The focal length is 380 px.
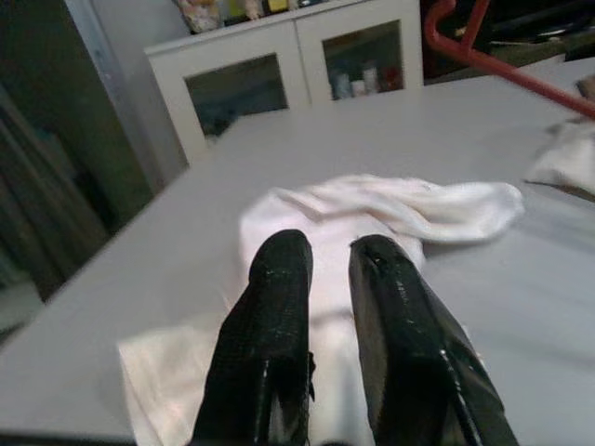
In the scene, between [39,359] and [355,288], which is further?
[39,359]

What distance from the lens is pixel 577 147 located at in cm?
40.3

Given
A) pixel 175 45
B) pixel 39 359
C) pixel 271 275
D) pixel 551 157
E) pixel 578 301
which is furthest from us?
pixel 175 45

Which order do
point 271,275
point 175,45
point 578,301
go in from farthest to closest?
point 175,45
point 578,301
point 271,275

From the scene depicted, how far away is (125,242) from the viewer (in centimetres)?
44.6

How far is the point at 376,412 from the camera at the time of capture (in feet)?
0.232

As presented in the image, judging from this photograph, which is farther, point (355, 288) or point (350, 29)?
point (350, 29)

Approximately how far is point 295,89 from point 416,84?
40.9 centimetres

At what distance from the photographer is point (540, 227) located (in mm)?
303

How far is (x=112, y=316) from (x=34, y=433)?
99mm

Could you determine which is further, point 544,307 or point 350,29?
point 350,29

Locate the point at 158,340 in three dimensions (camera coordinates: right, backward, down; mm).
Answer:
(-95, -253, 78)

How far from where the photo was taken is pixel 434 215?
30.4cm

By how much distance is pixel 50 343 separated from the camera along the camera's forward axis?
30.9 centimetres

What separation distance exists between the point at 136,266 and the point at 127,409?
18.2cm

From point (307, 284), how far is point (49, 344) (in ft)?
1.051

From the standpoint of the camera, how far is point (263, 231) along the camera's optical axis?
9.93 inches

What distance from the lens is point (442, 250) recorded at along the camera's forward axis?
304mm

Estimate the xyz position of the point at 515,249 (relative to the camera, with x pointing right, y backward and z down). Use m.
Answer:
(0.166, -0.287, 0.019)

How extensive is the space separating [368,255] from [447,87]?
790mm

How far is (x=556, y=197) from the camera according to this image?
13.17 inches

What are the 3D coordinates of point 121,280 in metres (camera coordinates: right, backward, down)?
(-0.176, -0.372, 0.055)

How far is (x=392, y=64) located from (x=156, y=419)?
121.4cm
